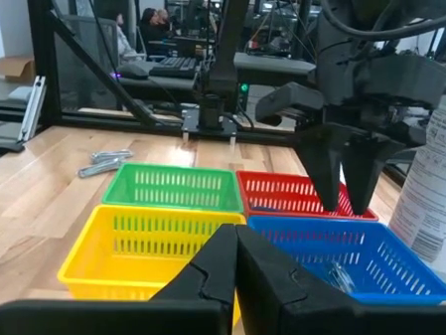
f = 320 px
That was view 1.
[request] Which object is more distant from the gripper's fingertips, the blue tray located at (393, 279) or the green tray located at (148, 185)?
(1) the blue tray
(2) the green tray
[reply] 2
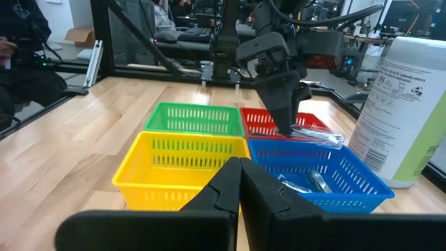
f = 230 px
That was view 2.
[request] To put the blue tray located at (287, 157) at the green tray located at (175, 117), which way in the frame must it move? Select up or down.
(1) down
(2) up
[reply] 2
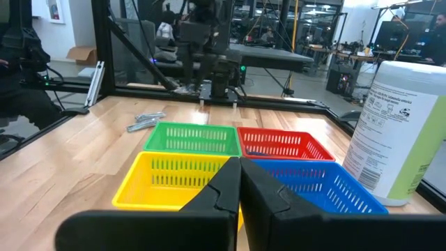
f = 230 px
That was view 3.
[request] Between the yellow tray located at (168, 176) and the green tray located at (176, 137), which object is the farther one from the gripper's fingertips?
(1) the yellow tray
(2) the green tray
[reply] 2
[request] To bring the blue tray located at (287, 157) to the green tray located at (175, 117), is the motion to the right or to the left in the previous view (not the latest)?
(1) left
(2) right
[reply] 1
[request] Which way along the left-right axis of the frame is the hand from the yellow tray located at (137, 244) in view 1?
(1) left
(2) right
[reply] 2
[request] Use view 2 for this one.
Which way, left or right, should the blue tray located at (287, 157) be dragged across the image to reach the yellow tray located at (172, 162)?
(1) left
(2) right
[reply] 1
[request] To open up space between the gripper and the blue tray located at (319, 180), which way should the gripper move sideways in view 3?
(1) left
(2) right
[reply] 1
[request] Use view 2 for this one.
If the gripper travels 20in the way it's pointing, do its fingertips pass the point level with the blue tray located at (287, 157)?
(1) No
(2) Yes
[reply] 2
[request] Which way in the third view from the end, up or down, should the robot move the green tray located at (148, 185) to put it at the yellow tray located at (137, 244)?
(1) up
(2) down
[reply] 2
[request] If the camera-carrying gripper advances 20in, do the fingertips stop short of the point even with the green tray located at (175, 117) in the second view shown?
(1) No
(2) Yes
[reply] 1
